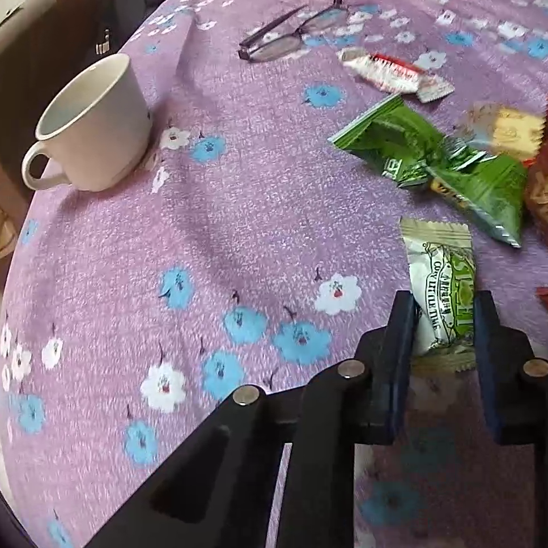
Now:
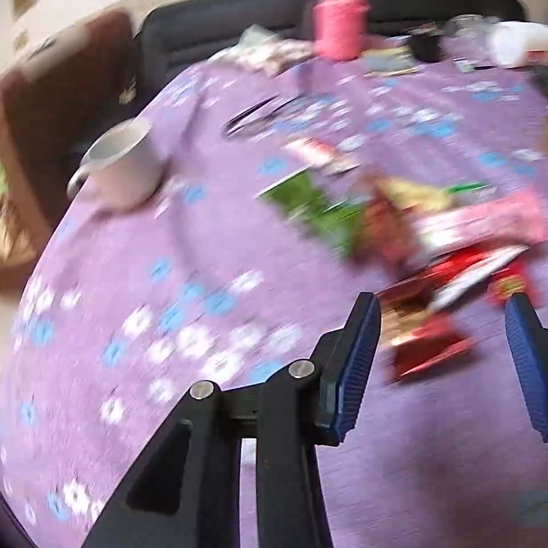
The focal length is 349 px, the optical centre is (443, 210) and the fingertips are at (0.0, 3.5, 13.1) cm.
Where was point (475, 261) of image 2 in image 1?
out of view
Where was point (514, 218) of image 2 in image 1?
out of view
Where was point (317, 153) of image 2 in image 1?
[391, 76]
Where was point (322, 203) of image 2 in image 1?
[443, 153]
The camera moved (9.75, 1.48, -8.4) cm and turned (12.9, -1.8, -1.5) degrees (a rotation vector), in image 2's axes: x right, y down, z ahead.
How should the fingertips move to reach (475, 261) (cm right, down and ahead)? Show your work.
In image 1: out of view, so can't triangulate
Estimated depth ≈ 22.8 cm
Right of the camera = (x - centre x) · depth / focal length = (475 - 443) · 22.8 / 349 = 2.1 cm
Down from the camera = (y - centre y) · depth / focal length = (261 - 210) · 22.8 / 349 = 3.3 cm
Offset = (right, down, depth) - fingertips = (2.1, 3.3, 22.8) - (0.0, 3.5, 13.1) = (2.1, -0.2, 9.7) cm
Between the fingers? no
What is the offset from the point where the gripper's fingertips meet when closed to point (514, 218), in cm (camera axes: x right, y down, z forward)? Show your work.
In image 1: out of view, so can't triangulate
Estimated depth ≈ 23.5 cm
Right of the camera = (x - centre x) · depth / focal length = (514 - 443) · 23.5 / 349 = 4.8 cm
Down from the camera = (y - centre y) · depth / focal length = (218 - 210) · 23.5 / 349 = 0.5 cm
Offset = (right, down, depth) - fingertips = (4.8, 0.5, 23.5) - (0.0, 3.5, 13.1) = (4.8, -3.0, 10.4) cm
Between the fingers? no
